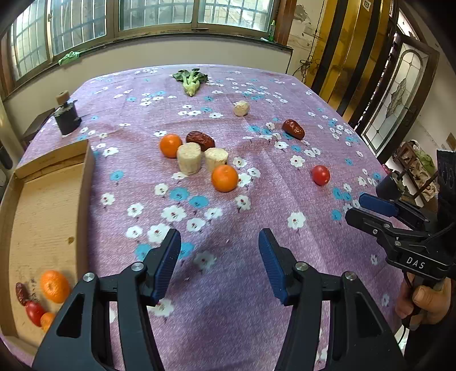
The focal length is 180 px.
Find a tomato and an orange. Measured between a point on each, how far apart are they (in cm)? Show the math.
Tomato: at (320, 173), depth ≈ 23.6 cm
Orange: at (224, 178), depth ≈ 21.0 cm
Gap across the image ≈ 15.0 cm
Depth gap = 23.6 - 21.0 = 2.6 cm
Straight-line distance = √(gap across the image² + depth gap²) = √(15.0² + 2.6²) = 15.2 cm
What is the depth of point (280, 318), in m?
0.134
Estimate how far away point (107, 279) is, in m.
0.067
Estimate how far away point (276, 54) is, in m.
1.053
